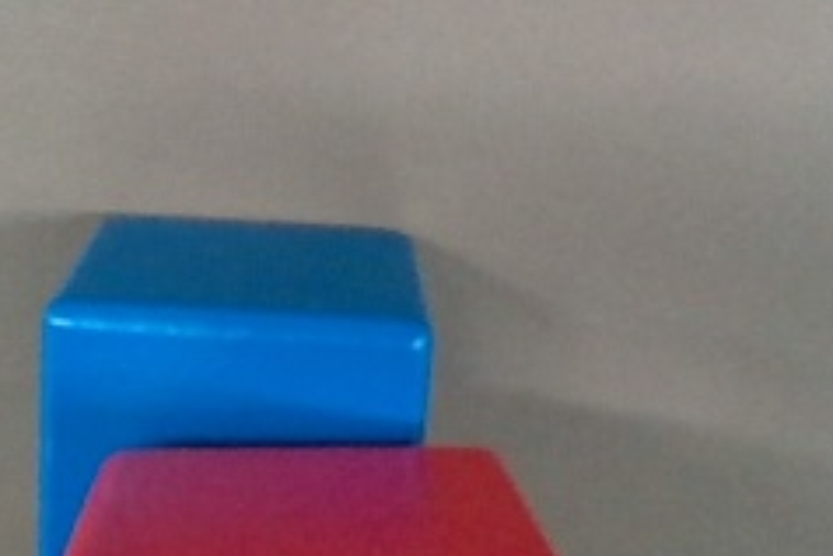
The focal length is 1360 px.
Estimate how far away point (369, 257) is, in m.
0.203
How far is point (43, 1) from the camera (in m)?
0.206
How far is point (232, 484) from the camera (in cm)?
15.9
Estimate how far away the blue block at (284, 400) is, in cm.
17.2
